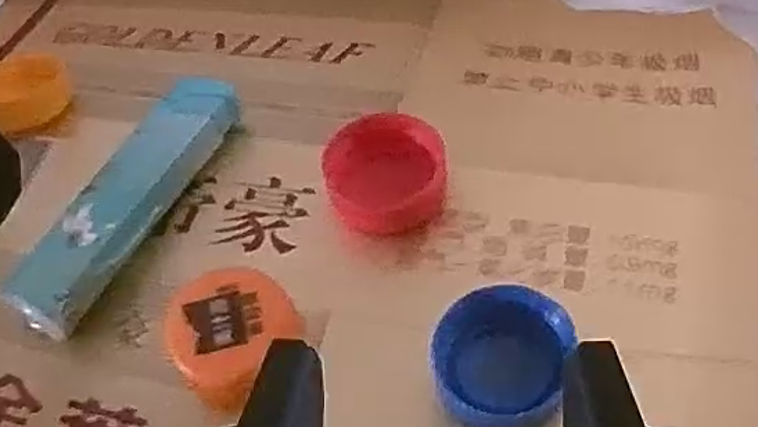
For someone standing across from the camera and looking straight back at it, is the yellow-orange cap at pixel <27, 88> to the right or left of the blue cap at pixel <503, 351>? -> right
In the camera image, which one lacks the other on its left side: the blue cap at pixel <503, 351> or the red cap at pixel <385, 172>? -> the red cap
If the camera pans right, will the light blue lighter drift toward the middle of the frame? -> no
From the camera's view, is it untrue that the red cap at pixel <385, 172> is not to the right of the orange cap at pixel <227, 329>? -> yes
For someone facing the lens head-on, which arm, right or left, would have to reach across their body to touch the light blue lighter? -> left
If a flashlight at the orange cap at pixel <227, 329> were aimed straight at the yellow-orange cap at pixel <27, 88>, which way across the photo would its beam point, left or right? -> left
